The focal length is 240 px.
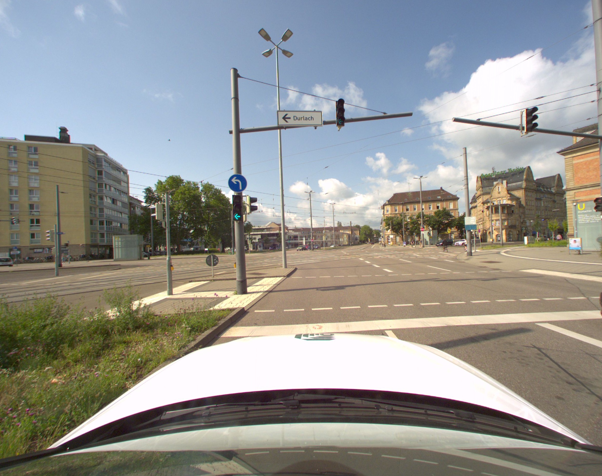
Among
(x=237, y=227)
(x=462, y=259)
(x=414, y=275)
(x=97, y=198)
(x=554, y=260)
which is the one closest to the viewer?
(x=414, y=275)

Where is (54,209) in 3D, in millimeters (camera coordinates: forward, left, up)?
(49081, 47544, 5492)

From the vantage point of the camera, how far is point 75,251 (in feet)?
163

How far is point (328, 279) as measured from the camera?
10780mm

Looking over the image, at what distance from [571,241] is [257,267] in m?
24.2

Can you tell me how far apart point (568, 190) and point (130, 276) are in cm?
4310

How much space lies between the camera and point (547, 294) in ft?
22.1

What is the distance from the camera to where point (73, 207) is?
163 feet

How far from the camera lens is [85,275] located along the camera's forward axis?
57.9 ft

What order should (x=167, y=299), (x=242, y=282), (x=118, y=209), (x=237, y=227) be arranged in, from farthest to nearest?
(x=237, y=227) > (x=118, y=209) > (x=242, y=282) > (x=167, y=299)

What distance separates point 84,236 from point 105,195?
10.5 m

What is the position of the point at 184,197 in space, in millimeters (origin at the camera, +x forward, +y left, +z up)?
(56415, 26444, 9102)

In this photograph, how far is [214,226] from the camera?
6808 cm

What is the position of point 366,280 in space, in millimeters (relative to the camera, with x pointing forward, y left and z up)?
(10209, -2820, -1803)

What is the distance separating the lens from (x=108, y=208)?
5634cm

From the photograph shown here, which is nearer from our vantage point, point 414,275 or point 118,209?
point 414,275

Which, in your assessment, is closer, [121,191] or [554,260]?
[554,260]

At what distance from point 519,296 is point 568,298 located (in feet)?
3.65

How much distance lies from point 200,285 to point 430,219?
82.7 m

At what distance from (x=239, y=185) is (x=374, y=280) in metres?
6.54

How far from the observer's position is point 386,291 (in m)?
7.61

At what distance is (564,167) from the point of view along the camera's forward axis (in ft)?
86.6

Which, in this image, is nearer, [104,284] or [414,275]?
[414,275]
